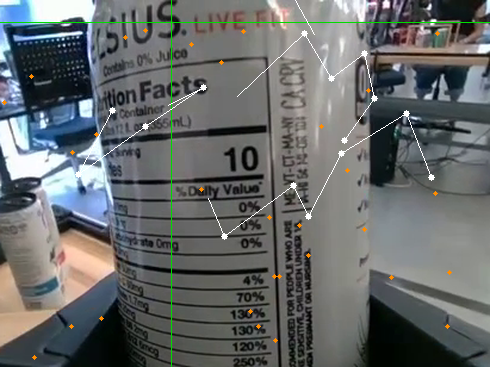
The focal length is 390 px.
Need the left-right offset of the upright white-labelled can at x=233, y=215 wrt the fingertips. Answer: Left by 0.3 in.
